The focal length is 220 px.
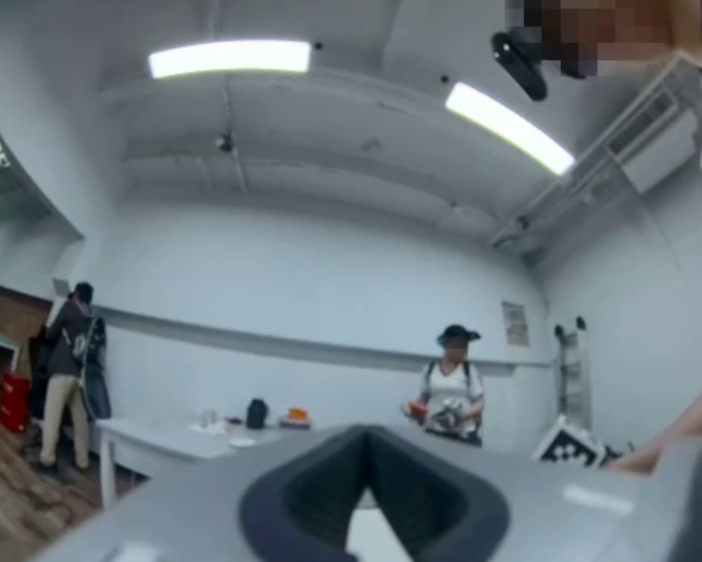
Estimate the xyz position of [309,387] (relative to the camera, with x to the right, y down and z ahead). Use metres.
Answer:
(-0.353, 0.876, 1.692)

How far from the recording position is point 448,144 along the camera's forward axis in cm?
199.3

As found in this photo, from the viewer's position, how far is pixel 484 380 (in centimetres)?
197.2

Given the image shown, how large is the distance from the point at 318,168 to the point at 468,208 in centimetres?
163.6

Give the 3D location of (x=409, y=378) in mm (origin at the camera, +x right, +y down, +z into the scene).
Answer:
(544, 899, 1872)

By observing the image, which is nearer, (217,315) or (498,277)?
(217,315)

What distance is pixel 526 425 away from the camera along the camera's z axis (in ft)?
5.893

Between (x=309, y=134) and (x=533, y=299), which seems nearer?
(x=309, y=134)

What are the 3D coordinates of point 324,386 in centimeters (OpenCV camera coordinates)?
(-23.2, 87.5, 171.9)

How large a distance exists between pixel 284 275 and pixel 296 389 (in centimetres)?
99.7

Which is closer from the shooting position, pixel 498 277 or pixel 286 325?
pixel 286 325

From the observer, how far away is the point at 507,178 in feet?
6.992

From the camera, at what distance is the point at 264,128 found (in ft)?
6.594

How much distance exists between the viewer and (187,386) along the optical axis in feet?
4.924

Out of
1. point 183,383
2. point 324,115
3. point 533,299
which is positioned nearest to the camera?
point 183,383

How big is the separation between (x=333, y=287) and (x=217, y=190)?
178.6cm

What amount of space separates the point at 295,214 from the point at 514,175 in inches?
96.62

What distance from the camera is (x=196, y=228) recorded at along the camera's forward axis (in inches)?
80.77

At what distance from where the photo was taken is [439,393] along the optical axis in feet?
4.186

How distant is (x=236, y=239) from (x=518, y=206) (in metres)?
3.280

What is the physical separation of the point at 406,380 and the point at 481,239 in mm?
2170

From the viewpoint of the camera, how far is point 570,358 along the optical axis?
190.5cm

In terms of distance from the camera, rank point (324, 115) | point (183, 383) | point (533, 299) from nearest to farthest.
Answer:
point (183, 383) → point (324, 115) → point (533, 299)
